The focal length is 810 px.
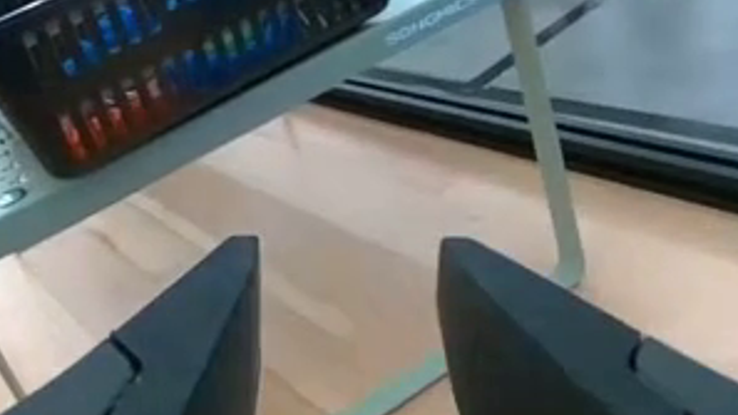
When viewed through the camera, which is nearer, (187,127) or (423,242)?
(187,127)

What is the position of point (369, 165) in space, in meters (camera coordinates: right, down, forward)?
(-0.001, -0.028, 0.519)

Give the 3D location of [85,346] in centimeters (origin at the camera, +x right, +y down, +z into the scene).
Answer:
(-15.5, 7.6, 43.5)

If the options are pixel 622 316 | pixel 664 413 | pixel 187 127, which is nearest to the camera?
pixel 664 413

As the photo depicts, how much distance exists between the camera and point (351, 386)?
35.9 cm

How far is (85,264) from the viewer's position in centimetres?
50.7

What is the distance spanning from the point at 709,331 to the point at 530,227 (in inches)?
4.18

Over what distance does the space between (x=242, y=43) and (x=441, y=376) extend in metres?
0.173

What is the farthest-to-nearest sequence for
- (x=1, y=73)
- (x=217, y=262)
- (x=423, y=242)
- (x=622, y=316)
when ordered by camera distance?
(x=423, y=242) > (x=622, y=316) > (x=1, y=73) > (x=217, y=262)

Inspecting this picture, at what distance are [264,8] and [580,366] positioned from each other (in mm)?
193

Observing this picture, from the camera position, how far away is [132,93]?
0.229 metres

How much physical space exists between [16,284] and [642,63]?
6.891 feet

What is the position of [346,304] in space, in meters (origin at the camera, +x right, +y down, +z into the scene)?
(-0.012, 0.047, 0.408)

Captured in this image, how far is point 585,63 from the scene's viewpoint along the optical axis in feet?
7.857

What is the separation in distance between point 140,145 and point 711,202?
0.276 m

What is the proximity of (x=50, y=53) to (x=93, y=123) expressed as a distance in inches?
0.99

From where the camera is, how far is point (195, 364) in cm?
6.9

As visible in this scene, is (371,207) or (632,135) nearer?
(632,135)

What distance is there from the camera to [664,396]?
2.68 inches

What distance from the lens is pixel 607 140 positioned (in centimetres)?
44.1

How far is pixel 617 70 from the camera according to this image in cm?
232.7

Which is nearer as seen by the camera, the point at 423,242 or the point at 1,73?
the point at 1,73

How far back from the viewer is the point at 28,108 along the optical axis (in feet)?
0.692
